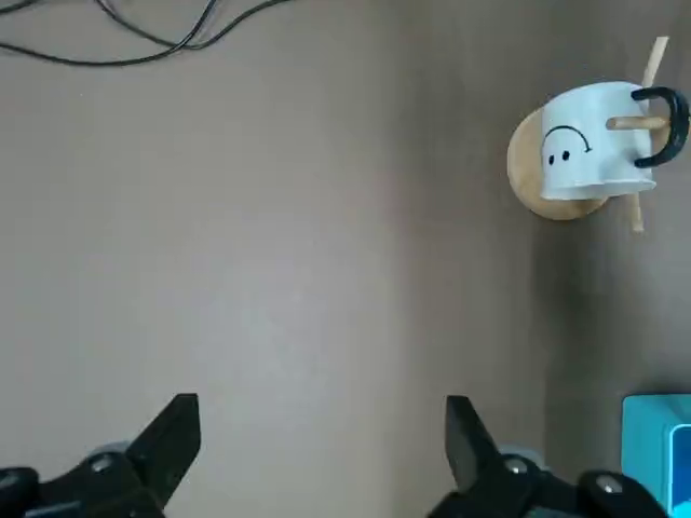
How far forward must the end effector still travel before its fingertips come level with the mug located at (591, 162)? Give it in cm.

21.9 cm or so.

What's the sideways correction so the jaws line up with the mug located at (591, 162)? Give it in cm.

From here, 21.3 cm to the right.

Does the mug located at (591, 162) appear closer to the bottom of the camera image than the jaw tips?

No.

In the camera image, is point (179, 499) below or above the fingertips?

In the camera image, point (179, 499) is below the fingertips.

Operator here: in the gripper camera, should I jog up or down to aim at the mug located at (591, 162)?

Shift up, then it points at the mug located at (591, 162).

